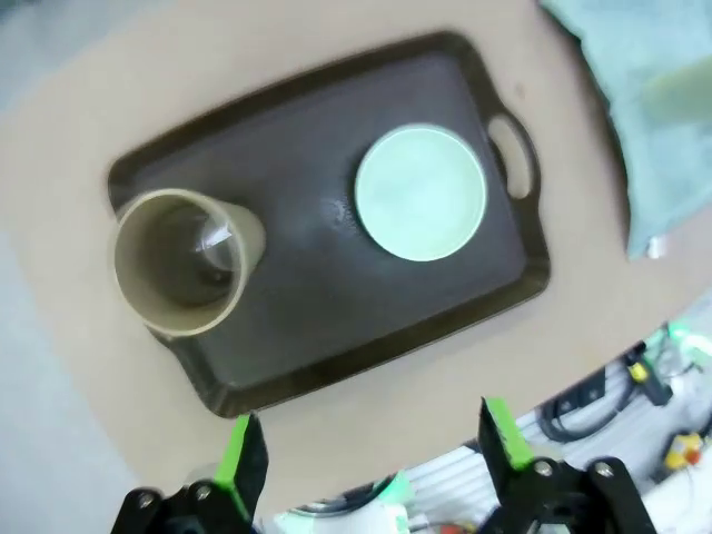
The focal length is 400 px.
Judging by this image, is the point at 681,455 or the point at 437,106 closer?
the point at 437,106

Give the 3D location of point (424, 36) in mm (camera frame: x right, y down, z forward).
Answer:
(65, -226, 334)

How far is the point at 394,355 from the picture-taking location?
0.390 meters

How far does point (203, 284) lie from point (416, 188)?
0.734 feet

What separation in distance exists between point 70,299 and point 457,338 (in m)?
0.433

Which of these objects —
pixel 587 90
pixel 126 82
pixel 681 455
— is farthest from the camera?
pixel 681 455

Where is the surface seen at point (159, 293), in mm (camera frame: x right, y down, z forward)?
(-144, 14, 273)

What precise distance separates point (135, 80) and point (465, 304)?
41.9 cm

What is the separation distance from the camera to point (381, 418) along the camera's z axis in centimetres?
43.3

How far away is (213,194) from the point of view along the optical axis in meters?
0.368

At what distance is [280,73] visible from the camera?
0.355 meters

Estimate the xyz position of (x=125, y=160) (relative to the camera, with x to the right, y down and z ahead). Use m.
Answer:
(-0.222, -0.109, 0.335)

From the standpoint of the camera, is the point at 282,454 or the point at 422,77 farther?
the point at 282,454

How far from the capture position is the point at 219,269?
38.1 centimetres

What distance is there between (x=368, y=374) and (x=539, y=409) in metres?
0.382

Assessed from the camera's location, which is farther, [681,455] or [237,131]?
[681,455]

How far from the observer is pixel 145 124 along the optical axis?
349 millimetres

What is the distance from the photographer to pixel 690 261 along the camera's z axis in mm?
445

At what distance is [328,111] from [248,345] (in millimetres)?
245

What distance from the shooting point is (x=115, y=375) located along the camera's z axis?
39.2 centimetres

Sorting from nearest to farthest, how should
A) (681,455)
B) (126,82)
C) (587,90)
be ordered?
(126,82), (587,90), (681,455)

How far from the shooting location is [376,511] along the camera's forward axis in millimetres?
578

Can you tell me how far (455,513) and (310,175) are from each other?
645 millimetres
